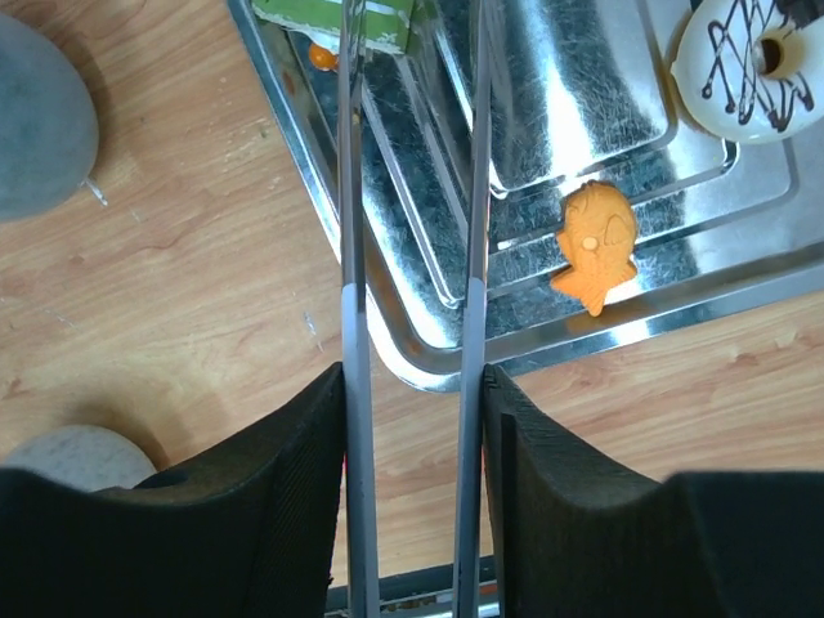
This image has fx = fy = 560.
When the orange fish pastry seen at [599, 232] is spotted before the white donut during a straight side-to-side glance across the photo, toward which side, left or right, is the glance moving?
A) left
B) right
B
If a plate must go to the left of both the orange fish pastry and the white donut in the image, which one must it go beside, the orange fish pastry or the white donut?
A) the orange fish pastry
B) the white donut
A
